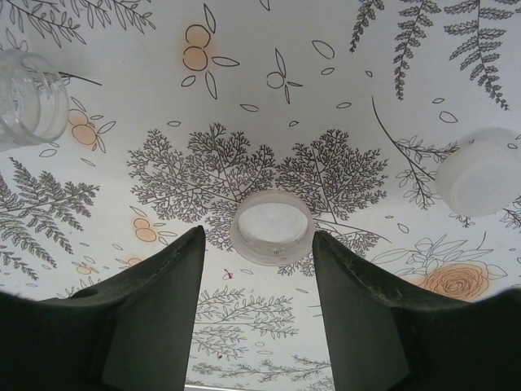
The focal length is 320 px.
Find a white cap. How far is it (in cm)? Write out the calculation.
Position in the image: (478, 179)
Opposite edges: (460, 149), (500, 208)
Size in the image = √((500 - 460)² + (208 - 149)²) = 71 px
Actual size ≈ 3.2 cm
Distance = focal length × actual size / size in the image = 320 × 3.2 / 71 = 14.4 cm
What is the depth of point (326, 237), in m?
0.129
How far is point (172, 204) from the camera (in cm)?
16.0
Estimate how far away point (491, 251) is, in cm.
17.2
